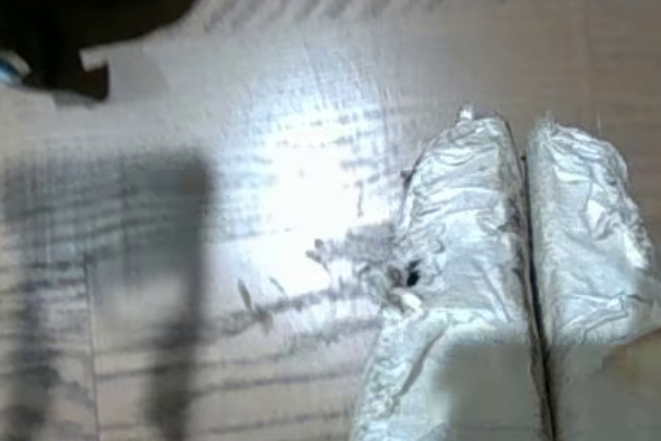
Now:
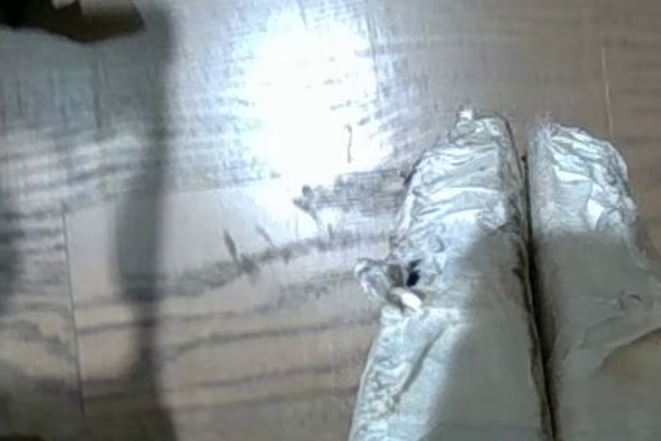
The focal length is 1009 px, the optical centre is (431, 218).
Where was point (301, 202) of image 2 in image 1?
[313, 254]
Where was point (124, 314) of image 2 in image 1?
[140, 361]
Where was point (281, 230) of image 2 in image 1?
[294, 281]
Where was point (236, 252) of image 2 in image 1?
[250, 302]
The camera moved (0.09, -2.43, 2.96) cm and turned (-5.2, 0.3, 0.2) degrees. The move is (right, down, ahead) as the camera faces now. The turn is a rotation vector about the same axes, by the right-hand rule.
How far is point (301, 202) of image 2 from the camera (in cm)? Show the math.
In image 1: (313, 254)
Lens distortion: small
Without the rotation = (313, 254) rotated by (5.2, -0.3, -0.2) degrees = (307, 163)
Disparity in y = 163 - 202 = -39 px
Pixels from centre = 163 - 218 = -55 px
Depth = (focal length * move down - pixels from centre * move ahead) / disparity = (1009 * (-2.43) - (-55) * 2.96) / (-39) = (-2451.87 - (-162.8)) / (-39) = -2289.07 / (-39) = 58.7 cm
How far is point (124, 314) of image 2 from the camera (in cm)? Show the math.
In image 1: (140, 361)
Lens distortion: small
Without the rotation = (140, 361) rotated by (5.2, -0.3, -0.2) degrees = (137, 270)
Disparity in y = 270 - 314 = -44 px
Pixels from centre = 270 - 218 = 52 px
Depth = (focal length * move down - pixels from centre * move ahead) / disparity = (1009 * (-2.43) - 52 * 2.96) / (-44) = (-2451.87 - 153.92) / (-44) = -2605.79 / (-44) = 59.2 cm
